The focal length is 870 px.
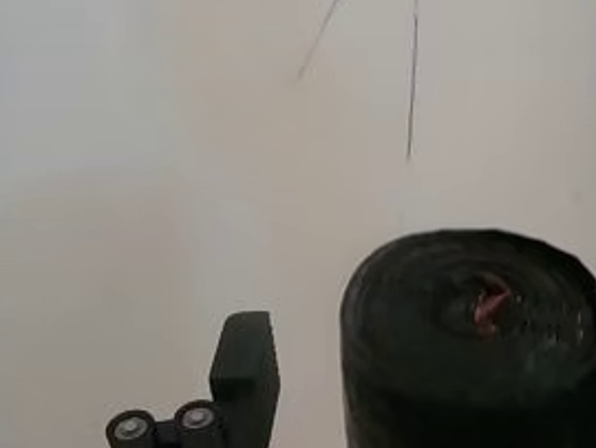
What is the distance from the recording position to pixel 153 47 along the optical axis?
0.277 m

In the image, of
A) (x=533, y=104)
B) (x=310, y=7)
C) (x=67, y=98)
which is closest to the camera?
(x=67, y=98)

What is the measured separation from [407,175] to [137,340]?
0.180 metres

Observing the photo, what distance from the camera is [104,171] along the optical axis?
266 millimetres

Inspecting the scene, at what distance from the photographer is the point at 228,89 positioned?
1.007 feet

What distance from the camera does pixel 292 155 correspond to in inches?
13.43

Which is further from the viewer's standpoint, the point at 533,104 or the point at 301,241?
the point at 533,104

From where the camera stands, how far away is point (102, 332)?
270 mm

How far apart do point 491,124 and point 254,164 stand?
0.212m

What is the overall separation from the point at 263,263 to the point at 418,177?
123 millimetres

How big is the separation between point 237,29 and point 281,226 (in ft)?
0.252

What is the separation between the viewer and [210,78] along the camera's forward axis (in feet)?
0.981

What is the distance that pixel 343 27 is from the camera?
35.9 centimetres

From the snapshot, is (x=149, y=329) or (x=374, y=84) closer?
(x=149, y=329)

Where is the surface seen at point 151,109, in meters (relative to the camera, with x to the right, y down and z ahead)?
(-0.044, -0.035, 0.278)

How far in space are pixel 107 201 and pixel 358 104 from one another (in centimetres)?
14.2

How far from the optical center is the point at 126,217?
27.5cm

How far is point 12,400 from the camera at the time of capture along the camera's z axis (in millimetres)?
244

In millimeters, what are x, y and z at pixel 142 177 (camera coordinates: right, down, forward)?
(-47, -14, 279)

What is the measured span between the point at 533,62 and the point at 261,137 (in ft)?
0.875

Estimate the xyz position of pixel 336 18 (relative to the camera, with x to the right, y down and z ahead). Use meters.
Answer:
(0.016, -0.082, 0.354)

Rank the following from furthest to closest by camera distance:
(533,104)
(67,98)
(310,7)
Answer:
(533,104) → (310,7) → (67,98)
